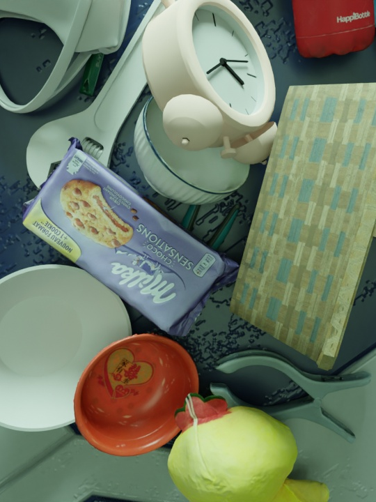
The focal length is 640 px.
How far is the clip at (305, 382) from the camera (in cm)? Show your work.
Edges: (213, 393), (351, 431)
Actual size ≈ 14.9 cm
Size in the image = √((351 − 213)² + (431 − 393)²) = 143 px
Depth = focal length × actual size ÷ size in the image = 640 × 14.9 ÷ 143 = 66.7 cm
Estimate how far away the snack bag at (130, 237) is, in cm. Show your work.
Edges: (45, 180), (205, 305)
Actual size ≈ 19.7 cm
Size in the image = √((205 − 45)² + (305 − 180)²) = 203 px
Depth = focal length × actual size ÷ size in the image = 640 × 19.7 ÷ 203 = 62.1 cm
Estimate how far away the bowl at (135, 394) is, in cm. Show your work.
Edges: (75, 391), (198, 391)
Actual size ≈ 12.4 cm
Size in the image = 198 − 75 = 123 px
Depth = focal length × actual size ÷ size in the image = 640 × 12.4 ÷ 123 = 64.5 cm
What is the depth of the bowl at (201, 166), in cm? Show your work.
Edges: (140, 113), (243, 184)
Actual size ≈ 12.1 cm
Size in the image = √((243 − 140)² + (184 − 113)²) = 125 px
Depth = focal length × actual size ÷ size in the image = 640 × 12.1 ÷ 125 = 62.0 cm
